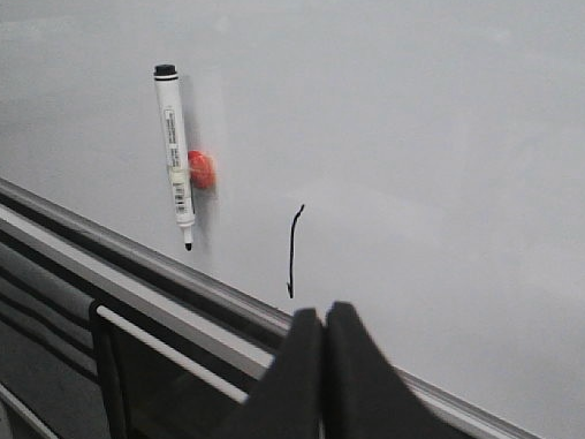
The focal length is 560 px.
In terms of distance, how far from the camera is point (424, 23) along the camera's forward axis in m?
0.265

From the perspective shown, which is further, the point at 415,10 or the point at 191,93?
the point at 191,93

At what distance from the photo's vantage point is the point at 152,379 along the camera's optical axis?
2.011 feet

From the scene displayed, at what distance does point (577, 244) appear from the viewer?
0.836ft

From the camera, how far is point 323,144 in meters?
0.335

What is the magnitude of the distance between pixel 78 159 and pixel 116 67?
0.412 feet

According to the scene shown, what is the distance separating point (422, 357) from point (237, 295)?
0.157 metres

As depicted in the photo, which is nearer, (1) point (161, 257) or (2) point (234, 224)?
(2) point (234, 224)

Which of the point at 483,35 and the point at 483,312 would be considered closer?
the point at 483,35

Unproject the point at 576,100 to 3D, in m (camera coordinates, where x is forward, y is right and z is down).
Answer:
(0.232, 0.121, -0.050)

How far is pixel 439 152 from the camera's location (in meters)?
0.285

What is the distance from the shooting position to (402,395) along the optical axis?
0.079 m

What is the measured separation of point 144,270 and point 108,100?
6.00 inches

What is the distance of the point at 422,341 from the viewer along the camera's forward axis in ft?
1.106

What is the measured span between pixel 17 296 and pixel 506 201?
0.663 m

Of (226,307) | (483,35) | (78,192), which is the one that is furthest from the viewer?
(78,192)

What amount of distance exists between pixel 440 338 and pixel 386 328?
0.038 metres

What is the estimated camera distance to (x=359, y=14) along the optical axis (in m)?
0.287

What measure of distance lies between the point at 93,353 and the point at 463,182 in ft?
1.665

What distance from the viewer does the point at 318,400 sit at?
0.266 ft

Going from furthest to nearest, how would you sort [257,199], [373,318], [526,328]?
1. [257,199]
2. [373,318]
3. [526,328]

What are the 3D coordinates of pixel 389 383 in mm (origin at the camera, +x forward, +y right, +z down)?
(83, 14, 24)

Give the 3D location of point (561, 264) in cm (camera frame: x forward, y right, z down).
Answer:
(26.3, 12.8, 2.1)
